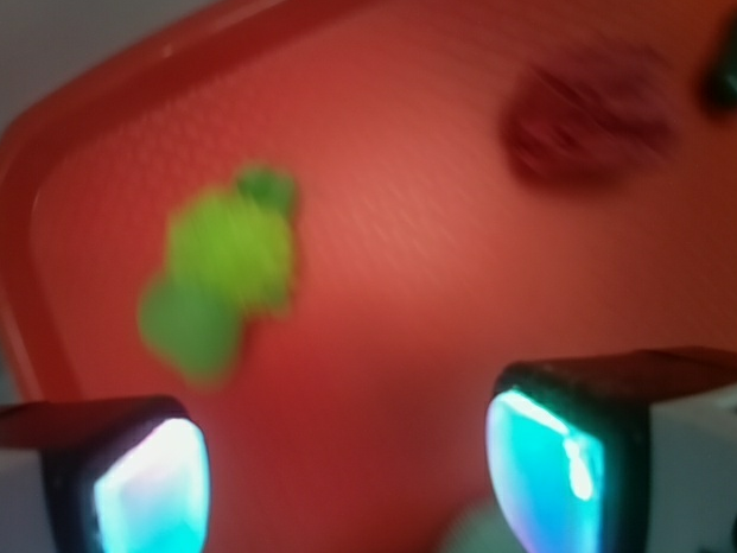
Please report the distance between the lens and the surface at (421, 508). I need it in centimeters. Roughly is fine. Around 15 centimeters
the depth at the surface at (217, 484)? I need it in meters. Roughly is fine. Around 0.15 meters
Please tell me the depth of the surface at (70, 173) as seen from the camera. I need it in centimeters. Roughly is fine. Around 15 centimeters
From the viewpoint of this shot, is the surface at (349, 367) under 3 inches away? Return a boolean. False
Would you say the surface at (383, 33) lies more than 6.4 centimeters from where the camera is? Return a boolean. True
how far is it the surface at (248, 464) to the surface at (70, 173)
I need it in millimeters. Around 137 millimeters
